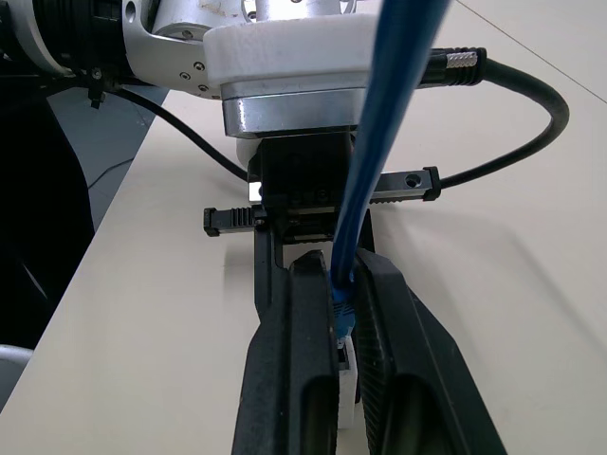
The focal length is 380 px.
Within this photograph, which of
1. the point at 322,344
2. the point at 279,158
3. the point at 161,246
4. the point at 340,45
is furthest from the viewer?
the point at 161,246

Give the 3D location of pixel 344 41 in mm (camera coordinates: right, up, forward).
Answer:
(11, 47, 94)

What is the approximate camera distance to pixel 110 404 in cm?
16.2

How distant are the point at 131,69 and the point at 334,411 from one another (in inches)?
7.19

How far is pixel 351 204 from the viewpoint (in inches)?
2.79

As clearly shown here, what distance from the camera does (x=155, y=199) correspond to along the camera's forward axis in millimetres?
249

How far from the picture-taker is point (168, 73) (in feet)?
0.585

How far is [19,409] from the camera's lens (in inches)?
6.44

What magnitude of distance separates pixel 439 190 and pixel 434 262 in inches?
2.81

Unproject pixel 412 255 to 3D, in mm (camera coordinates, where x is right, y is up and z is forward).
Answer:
(62, -15, 206)

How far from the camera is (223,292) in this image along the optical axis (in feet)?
0.652

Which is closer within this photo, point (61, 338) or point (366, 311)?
point (366, 311)

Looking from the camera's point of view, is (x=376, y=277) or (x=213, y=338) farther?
(x=213, y=338)

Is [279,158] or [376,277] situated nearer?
[376,277]

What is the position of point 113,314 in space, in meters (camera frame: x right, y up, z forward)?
(-0.096, -0.045, 0.193)

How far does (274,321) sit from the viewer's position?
0.069 metres

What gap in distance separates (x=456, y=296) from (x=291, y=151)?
0.116 meters

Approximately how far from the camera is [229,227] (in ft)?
0.528

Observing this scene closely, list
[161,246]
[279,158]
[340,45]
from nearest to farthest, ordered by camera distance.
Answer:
[340,45] < [279,158] < [161,246]

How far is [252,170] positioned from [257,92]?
5.4 cm

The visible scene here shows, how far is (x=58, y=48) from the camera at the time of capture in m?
0.174

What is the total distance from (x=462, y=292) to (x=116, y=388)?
172 mm
